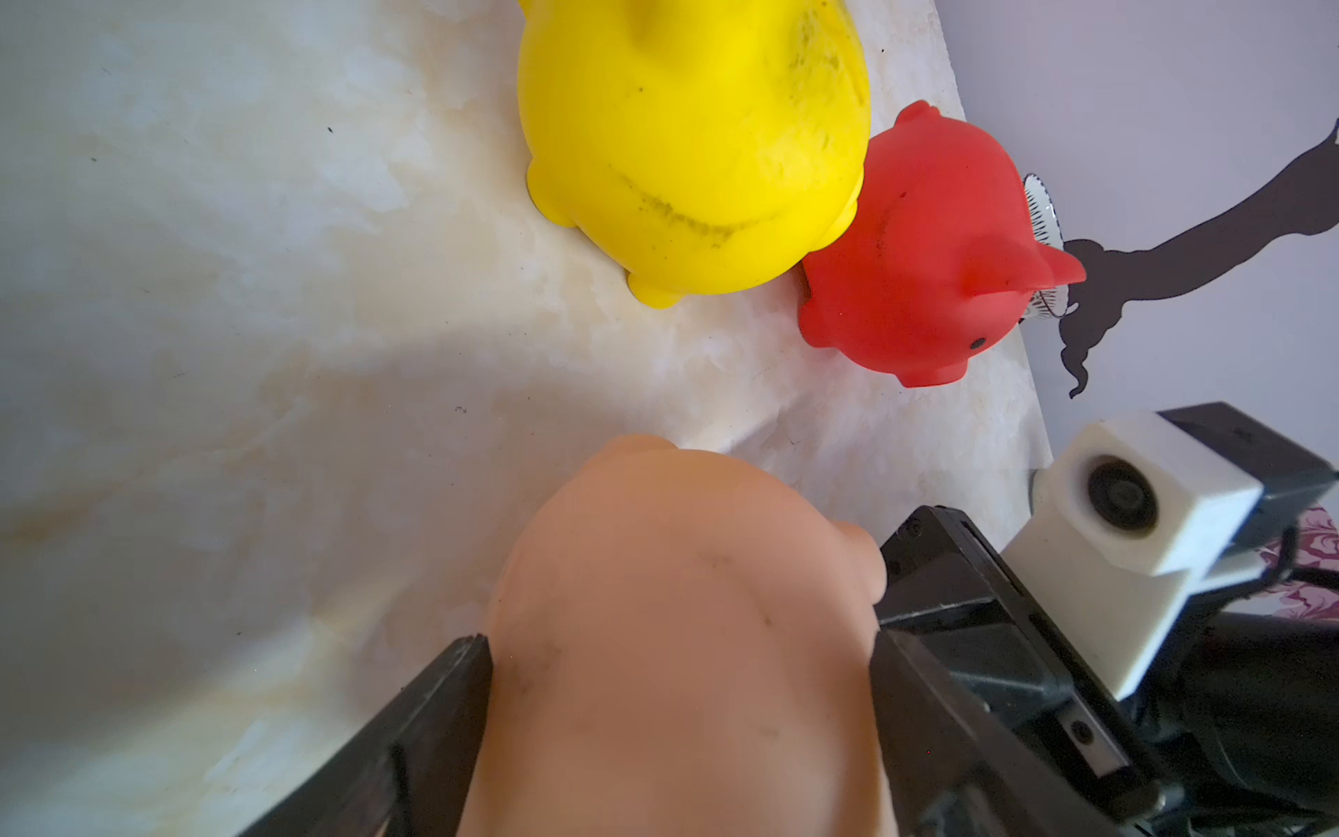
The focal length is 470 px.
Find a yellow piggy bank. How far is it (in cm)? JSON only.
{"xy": [694, 109], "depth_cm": 11.3}
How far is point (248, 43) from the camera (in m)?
0.127
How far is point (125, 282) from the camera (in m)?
0.108
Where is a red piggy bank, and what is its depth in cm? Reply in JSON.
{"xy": [927, 280], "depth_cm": 20.6}
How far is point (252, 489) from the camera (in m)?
0.117
